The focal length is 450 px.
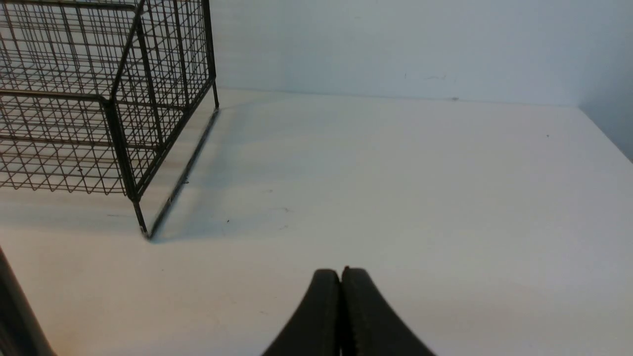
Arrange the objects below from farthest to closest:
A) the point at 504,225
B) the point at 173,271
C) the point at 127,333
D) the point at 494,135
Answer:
the point at 494,135, the point at 504,225, the point at 173,271, the point at 127,333

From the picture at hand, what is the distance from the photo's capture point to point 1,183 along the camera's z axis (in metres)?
0.40

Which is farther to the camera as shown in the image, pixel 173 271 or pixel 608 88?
pixel 608 88

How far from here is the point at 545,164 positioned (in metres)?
0.47

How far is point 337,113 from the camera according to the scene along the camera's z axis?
54.1 cm

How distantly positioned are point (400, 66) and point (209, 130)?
248 mm

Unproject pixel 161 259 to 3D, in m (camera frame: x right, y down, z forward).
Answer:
(-0.122, 0.055, 0.335)

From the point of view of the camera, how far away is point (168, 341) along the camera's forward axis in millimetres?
279

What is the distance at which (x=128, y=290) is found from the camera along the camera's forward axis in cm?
31.0

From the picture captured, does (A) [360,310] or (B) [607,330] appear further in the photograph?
(B) [607,330]

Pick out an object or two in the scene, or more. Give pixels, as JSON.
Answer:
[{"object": "rack", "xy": [99, 94]}]

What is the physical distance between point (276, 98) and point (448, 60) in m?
0.22

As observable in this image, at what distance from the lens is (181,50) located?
42.5cm

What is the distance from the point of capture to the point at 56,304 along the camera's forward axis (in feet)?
0.98

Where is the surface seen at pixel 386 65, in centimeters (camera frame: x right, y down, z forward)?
(7.5, -15.1, 56.0)

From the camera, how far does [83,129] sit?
0.47 m

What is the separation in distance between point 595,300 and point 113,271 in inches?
13.61

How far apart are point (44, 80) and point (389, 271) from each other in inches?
18.84
